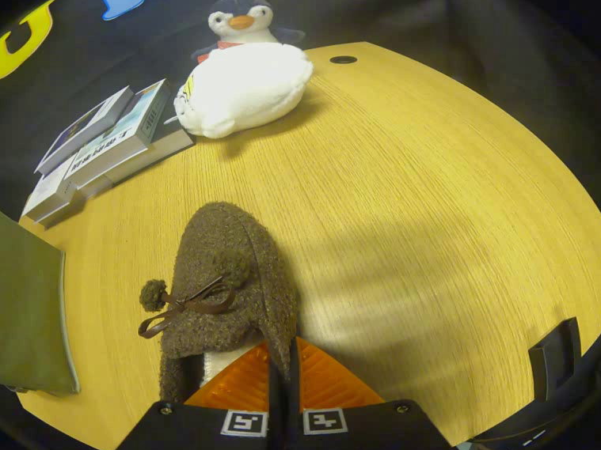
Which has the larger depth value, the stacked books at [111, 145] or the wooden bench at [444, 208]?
the stacked books

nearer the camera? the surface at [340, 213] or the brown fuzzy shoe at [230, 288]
the brown fuzzy shoe at [230, 288]

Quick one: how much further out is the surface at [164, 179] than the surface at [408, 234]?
11.0 cm

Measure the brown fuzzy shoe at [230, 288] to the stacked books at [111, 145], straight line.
31.7 cm

